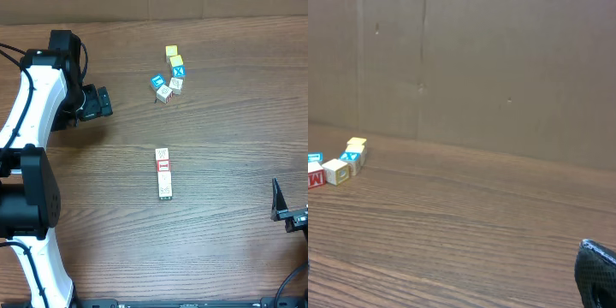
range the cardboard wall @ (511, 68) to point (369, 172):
34.0 centimetres
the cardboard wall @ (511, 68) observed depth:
56.2 centimetres
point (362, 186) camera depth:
44.6 centimetres
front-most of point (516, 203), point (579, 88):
point (516, 203)
